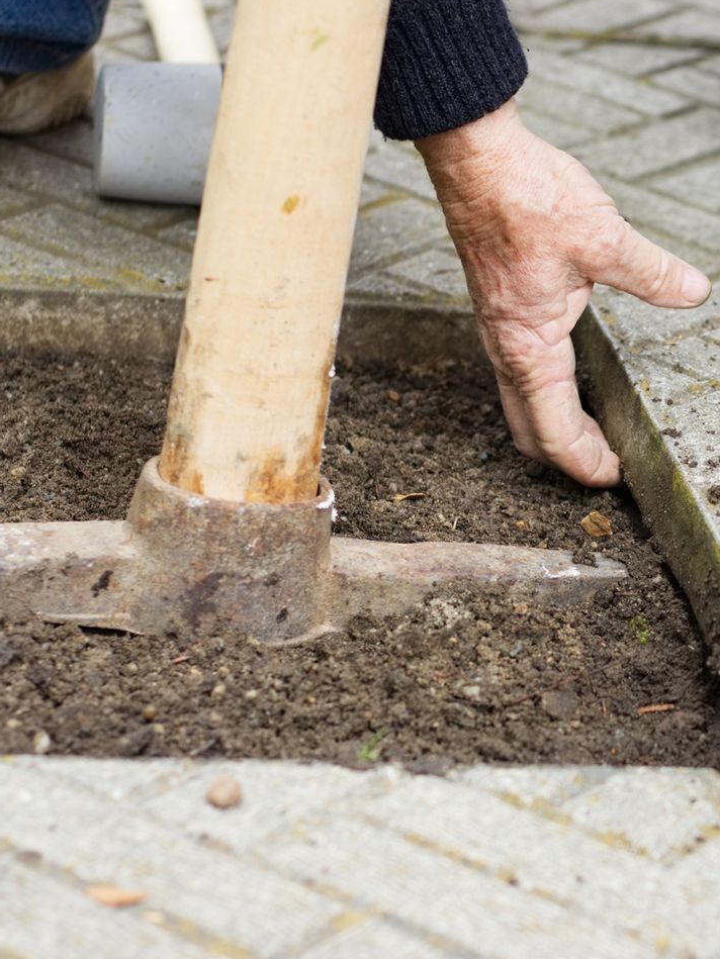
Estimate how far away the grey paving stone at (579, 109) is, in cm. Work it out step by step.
Endpoints: (523, 87), (639, 122)
Actual span ≈ 35.5 cm
Apparent span = sqrt((639 - 523)^2 + (122 - 87)^2) = 121 px
Focal length ≈ 1330 px
Distance = focal length * actual span / apparent span = 1330 * 35.5 / 121 = 390.2 cm
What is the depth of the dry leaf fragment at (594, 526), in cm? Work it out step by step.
Endpoints: (580, 524), (611, 524)
Actual span ≈ 5.2 cm
Apparent span = 611 - 580 = 31 px
Distance = focal length * actual span / apparent span = 1330 * 5.2 / 31 = 223.1 cm
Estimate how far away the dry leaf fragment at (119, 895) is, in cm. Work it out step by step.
Endpoints: (87, 889), (145, 900)
Actual span ≈ 5.8 cm
Apparent span = sqrt((145 - 87)^2 + (900 - 889)^2) = 59 px
Distance = focal length * actual span / apparent span = 1330 * 5.8 / 59 = 130.7 cm
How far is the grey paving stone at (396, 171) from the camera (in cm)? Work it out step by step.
Endpoints: (366, 168), (434, 190)
Actual span ≈ 18.3 cm
Apparent span = sqrt((434 - 366)^2 + (190 - 168)^2) = 71 px
Distance = focal length * actual span / apparent span = 1330 * 18.3 / 71 = 342.8 cm
